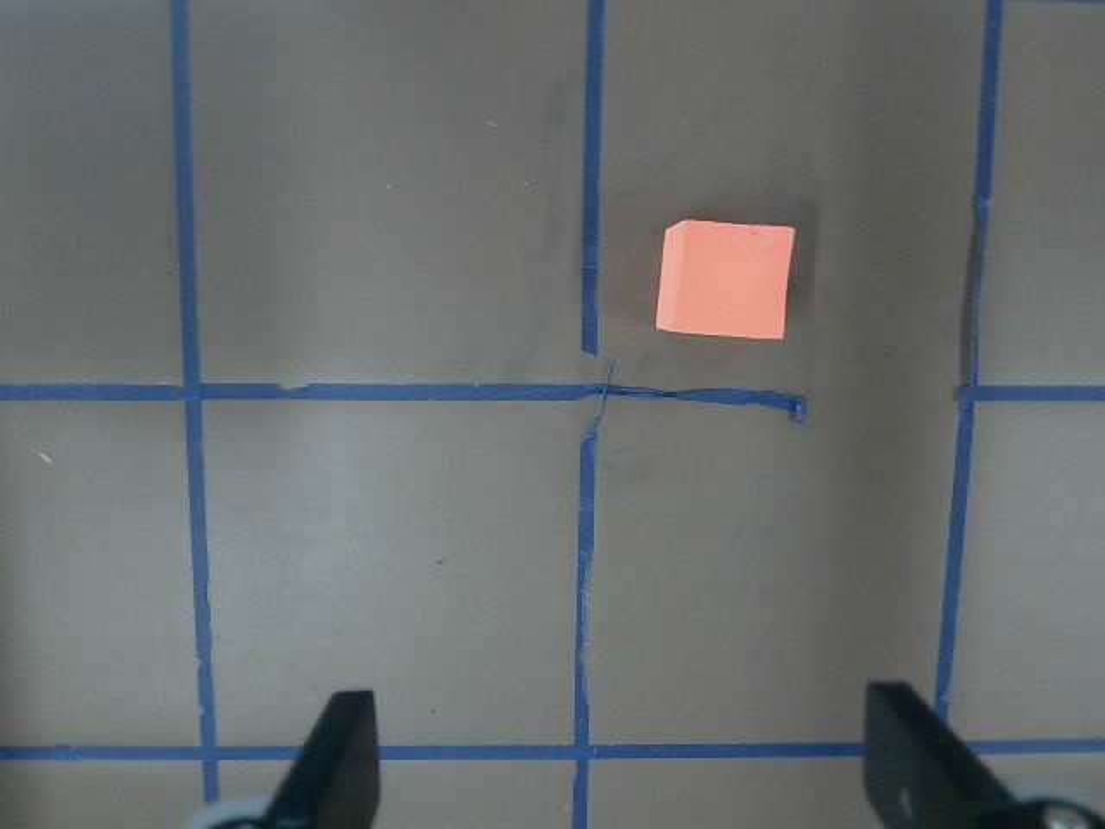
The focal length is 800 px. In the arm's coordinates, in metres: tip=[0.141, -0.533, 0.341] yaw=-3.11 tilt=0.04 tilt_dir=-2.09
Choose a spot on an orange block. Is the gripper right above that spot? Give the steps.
Orange block: at (722, 275)
Spot straight below the gripper: (569, 472)
Offset right in the image ≈ 0.083 m
Offset up in the image ≈ 0.112 m
Image right, in the arm's axes = (cos(yaw), sin(yaw)) = (cos(-3.11), sin(-3.11)) = (-1.000, -0.032)
Image up, in the arm's axes = (-sin(yaw), cos(yaw)) = (0.032, -1.000)
Move = offset right × image right + offset up × image up = 0.083 × (-1.000, -0.032) + 0.112 × (0.032, -1.000) = (-0.079, -0.115) m
Target = tip + move = (0.141, -0.533) + (-0.079, -0.115) = (0.062, -0.648) m
Distance to move = √((-0.079)² + (-0.115)²) = 0.140 m
Lined up (within 0.02 m)? 0.140 ≥ 0.02, so no
